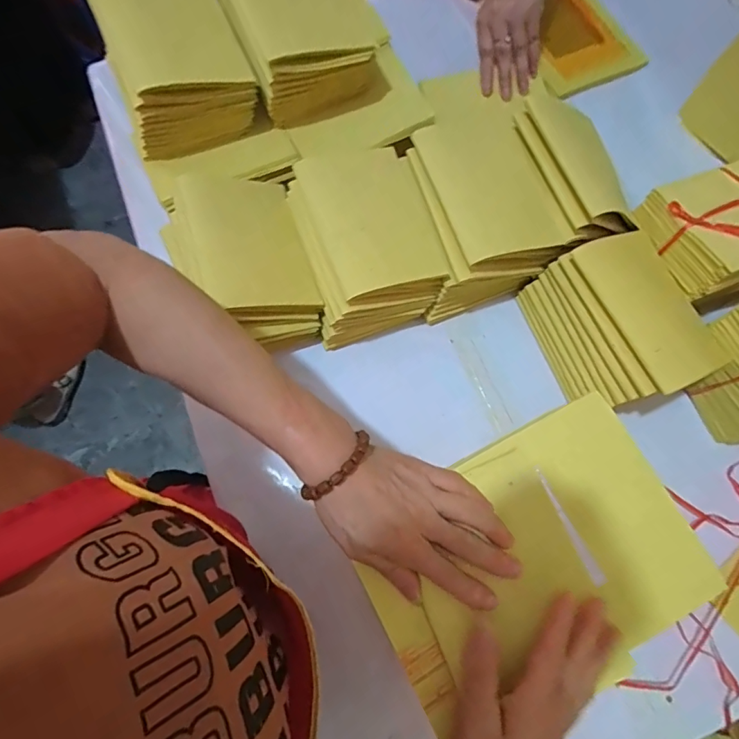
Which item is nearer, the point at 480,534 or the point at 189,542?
the point at 189,542

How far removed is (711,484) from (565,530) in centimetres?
28.9

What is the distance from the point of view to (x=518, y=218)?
55.3 cm

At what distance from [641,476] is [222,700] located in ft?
1.00

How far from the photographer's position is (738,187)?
0.47 meters

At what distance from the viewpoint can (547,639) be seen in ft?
0.97

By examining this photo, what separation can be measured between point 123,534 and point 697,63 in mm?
1006

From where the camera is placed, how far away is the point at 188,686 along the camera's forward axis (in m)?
0.18

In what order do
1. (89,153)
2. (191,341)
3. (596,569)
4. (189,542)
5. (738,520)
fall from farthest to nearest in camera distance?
(89,153)
(738,520)
(596,569)
(191,341)
(189,542)

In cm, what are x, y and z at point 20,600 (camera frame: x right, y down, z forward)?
(-11.8, 7.8, 15.7)

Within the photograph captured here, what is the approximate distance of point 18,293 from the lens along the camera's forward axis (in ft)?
0.71

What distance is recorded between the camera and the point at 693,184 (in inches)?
18.87

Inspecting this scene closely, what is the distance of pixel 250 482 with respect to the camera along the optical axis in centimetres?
46.6

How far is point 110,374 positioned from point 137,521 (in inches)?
55.54

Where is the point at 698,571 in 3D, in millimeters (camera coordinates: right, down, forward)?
(224, 138, 317)

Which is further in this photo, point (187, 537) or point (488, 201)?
point (488, 201)

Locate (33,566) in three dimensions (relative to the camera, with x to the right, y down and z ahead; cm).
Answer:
(-12.1, 7.1, 16.8)

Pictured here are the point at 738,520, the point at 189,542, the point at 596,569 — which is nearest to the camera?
the point at 189,542

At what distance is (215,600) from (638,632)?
277 mm

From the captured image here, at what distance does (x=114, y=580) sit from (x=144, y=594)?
0.01 meters

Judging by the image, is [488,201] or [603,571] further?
[488,201]

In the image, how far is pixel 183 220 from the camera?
533mm

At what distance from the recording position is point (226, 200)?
0.54 m
